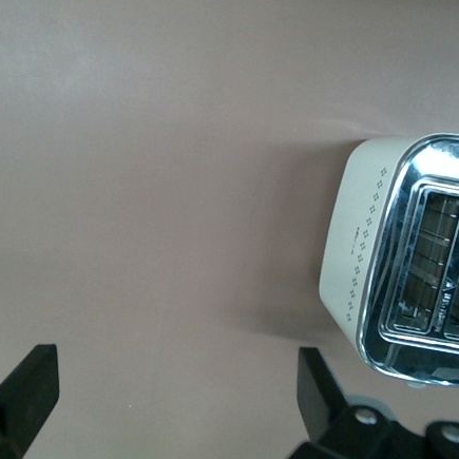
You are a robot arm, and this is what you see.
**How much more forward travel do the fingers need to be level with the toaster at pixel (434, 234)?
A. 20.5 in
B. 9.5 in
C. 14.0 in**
B

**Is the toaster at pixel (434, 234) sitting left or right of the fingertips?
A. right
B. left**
A

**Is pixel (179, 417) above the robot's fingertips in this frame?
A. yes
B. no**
B

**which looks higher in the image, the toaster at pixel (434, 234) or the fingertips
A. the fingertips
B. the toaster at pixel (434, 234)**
B

